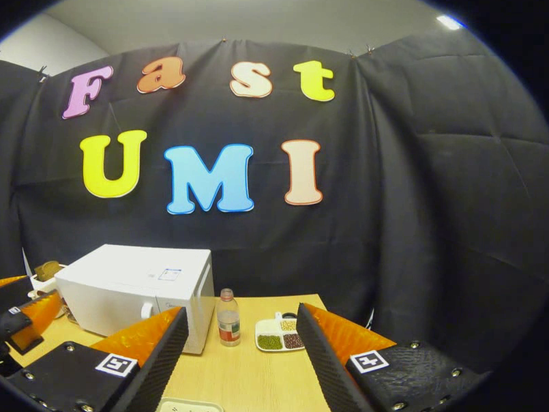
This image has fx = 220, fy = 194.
| Distance (the microwave at (x=130, y=296), the bottle at (x=230, y=327)) | 26.1 centimetres |
| d(the spot at (x=264, y=343), the table at (x=246, y=385)) | 16.0 centimetres |
| the microwave at (x=130, y=296)/the spot at (x=408, y=175) farther from lens | The spot at (x=408, y=175) |
| lens-to-table at (x=246, y=385) distance | 34.0 centimetres |
